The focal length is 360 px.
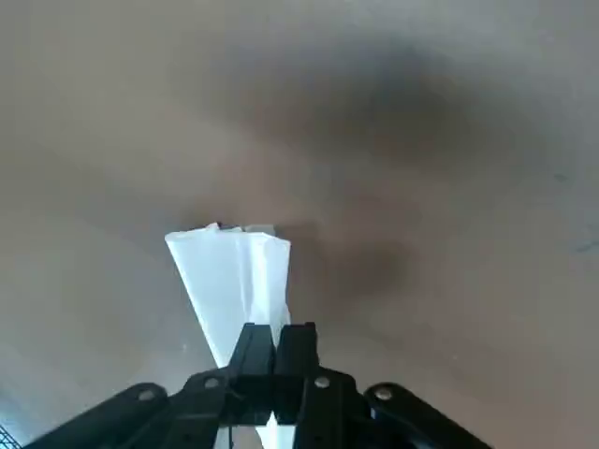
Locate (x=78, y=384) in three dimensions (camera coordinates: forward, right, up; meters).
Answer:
(0.294, -0.184, -0.129)

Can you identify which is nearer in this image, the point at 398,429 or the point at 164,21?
the point at 398,429

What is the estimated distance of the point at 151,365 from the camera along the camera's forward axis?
0.263 meters

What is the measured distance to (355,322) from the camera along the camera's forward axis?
0.685ft

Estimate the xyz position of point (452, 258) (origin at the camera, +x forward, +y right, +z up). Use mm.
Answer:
(180, 75, -15)

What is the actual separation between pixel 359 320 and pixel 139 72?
17.2cm

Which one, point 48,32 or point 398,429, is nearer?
point 398,429

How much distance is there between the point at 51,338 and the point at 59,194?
0.131 metres

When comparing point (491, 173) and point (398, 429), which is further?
point (491, 173)

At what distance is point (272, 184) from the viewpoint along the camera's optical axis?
0.182 m

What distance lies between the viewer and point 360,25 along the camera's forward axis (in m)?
0.144

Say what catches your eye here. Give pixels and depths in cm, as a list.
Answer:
- white tissue (241, 284): 21.2 cm

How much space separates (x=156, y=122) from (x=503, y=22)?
0.512 feet

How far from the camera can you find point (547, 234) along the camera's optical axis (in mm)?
165

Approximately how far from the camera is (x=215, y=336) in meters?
0.233

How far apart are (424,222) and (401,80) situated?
6.6cm

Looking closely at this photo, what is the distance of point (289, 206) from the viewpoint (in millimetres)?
185

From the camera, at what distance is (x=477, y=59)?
0.141 m
